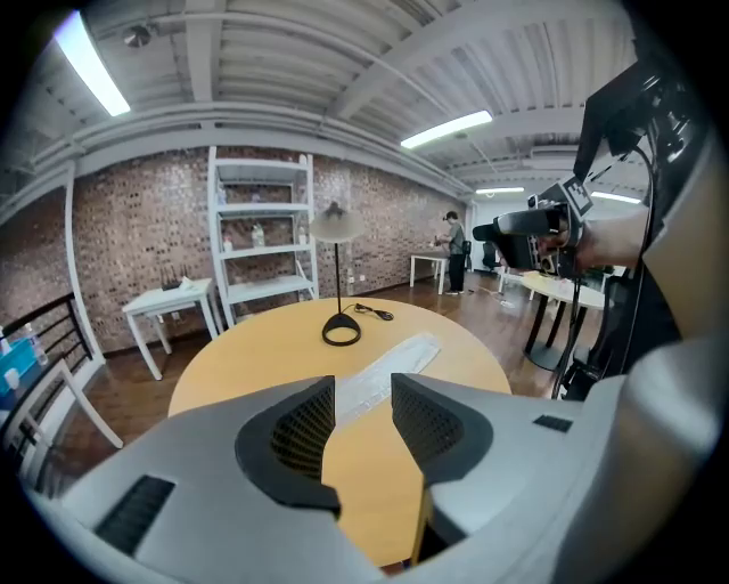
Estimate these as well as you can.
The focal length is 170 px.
Which of the bag at pixel (394,367) and the spot at (343,199) is at the front, depth-wise? -> bag at pixel (394,367)
If I'm looking through this camera, how far away is the spot at (346,338)? (Unit: meters) A rough figure will do. Digits only. -> 0.6
Work out how far the spot at (427,153) is from the camera's viewpoint. (Unit: meters) A rough figure will do. Digits only. -> 3.0
How much distance separates the camera from the spot at (325,136)? (Unit: meters) A rough figure will do. Digits only. -> 1.9
How far off is the spot at (477,251) from whoever took this picture? (Unit: meters) A rough figure will do. Digits only. -> 5.3
